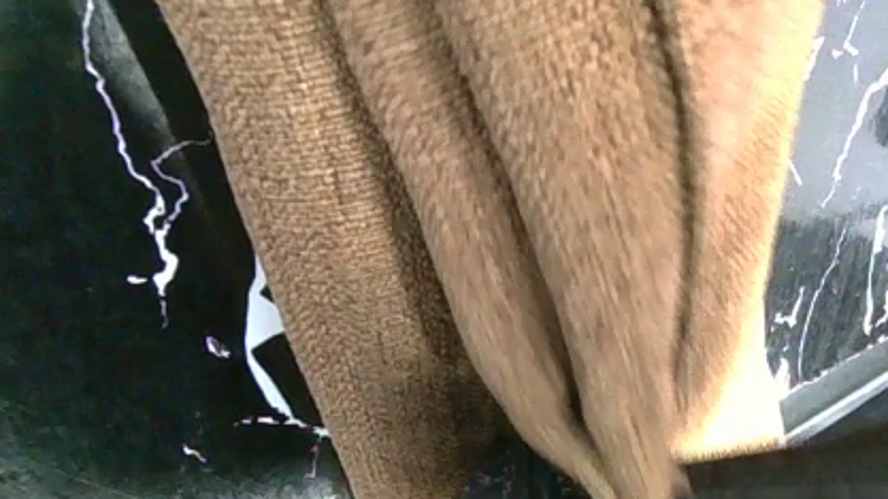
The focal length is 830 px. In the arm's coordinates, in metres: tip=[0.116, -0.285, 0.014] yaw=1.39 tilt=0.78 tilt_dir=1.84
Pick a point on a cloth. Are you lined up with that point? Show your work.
Cloth: pixel (501, 65)
Going straight down, the gripper lands at: (503, 444)
Offset right in the picture ≈ -0.018 m
Offset up in the picture ≈ 0.074 m
Picture right, in the arm's axes = (cos(yaw), sin(yaw)) = (cos(1.39), sin(1.39)) = (0.180, 0.984)
Picture up, in the arm's axes = (-sin(yaw), cos(yaw)) = (-0.984, 0.180)
Move = offset right × picture right + offset up × picture up = -0.018 × (0.180, 0.984) + 0.074 × (-0.984, 0.180) = (-0.076, -0.004) m
Goal = tip + move = (0.116, -0.285) + (-0.076, -0.004) = (0.040, -0.289) m
Length of the move = √((-0.076)² + (-0.004)²) = 0.076 m
Lined up (within 0.02 m)? 0.076 ≥ 0.02, so no
